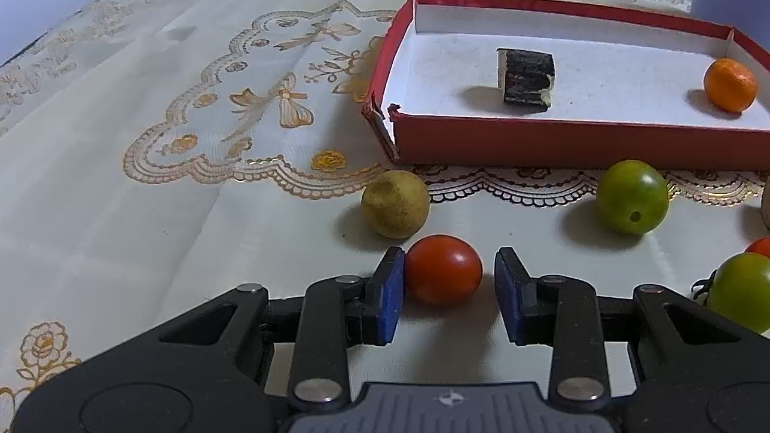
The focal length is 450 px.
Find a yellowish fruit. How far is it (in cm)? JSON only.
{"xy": [396, 200], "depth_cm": 17.8}
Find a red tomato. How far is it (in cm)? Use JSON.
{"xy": [442, 267], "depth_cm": 15.0}
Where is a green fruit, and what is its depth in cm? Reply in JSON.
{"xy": [632, 188], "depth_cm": 18.3}
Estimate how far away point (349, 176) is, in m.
0.223
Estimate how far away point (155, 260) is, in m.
0.166
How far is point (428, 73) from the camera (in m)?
0.315
